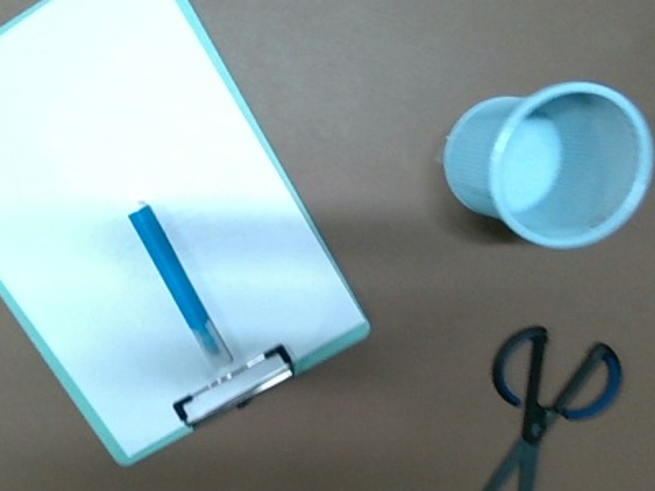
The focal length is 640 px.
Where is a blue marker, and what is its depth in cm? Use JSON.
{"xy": [145, 224], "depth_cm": 43.3}
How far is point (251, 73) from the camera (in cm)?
42.9
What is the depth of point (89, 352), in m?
0.472
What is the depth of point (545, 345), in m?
0.476
